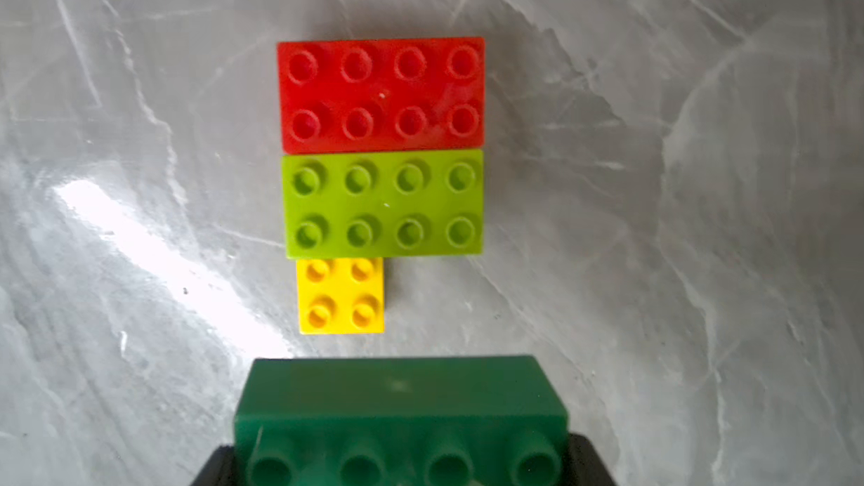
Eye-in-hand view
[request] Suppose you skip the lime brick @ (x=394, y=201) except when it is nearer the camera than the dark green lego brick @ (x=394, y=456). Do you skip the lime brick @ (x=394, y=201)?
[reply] yes
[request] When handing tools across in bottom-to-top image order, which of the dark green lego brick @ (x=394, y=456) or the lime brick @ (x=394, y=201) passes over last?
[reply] the lime brick
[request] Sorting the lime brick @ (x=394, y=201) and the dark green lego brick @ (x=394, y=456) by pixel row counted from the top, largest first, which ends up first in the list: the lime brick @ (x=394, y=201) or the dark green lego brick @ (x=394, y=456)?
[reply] the dark green lego brick
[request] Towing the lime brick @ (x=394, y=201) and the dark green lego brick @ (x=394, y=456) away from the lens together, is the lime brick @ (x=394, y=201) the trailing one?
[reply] no
